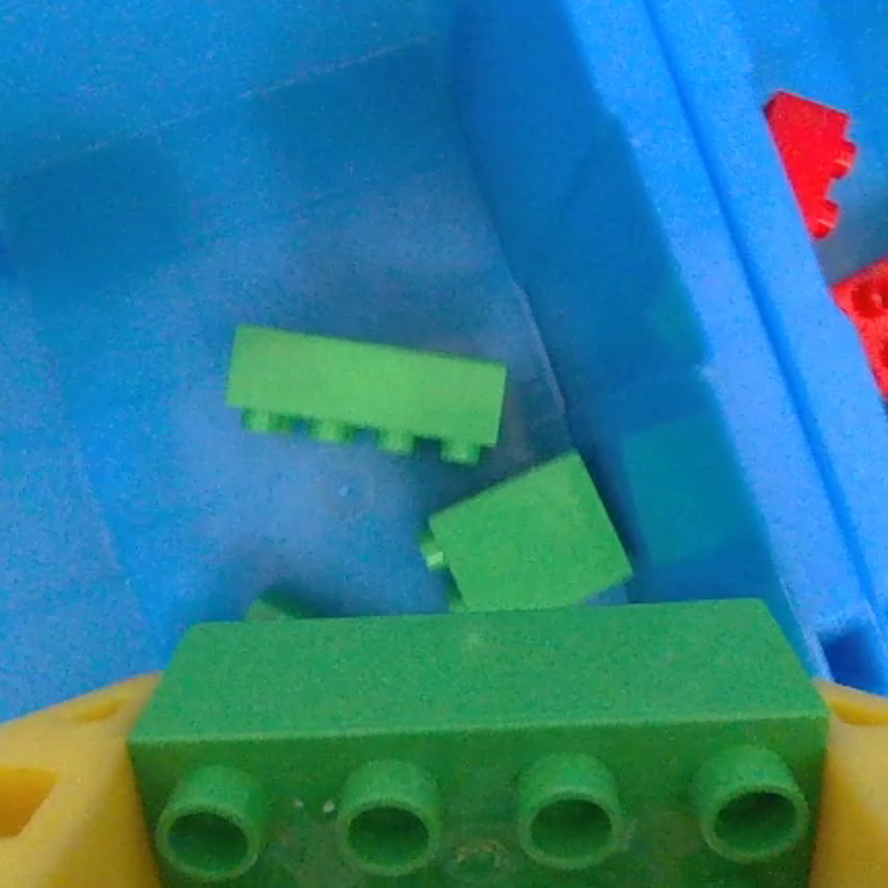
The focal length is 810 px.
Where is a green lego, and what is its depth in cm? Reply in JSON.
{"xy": [563, 761], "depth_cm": 7.1}
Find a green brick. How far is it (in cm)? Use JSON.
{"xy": [530, 544], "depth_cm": 18.5}
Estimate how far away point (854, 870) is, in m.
0.071
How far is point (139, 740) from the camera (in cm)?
7.1
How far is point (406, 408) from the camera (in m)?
0.187
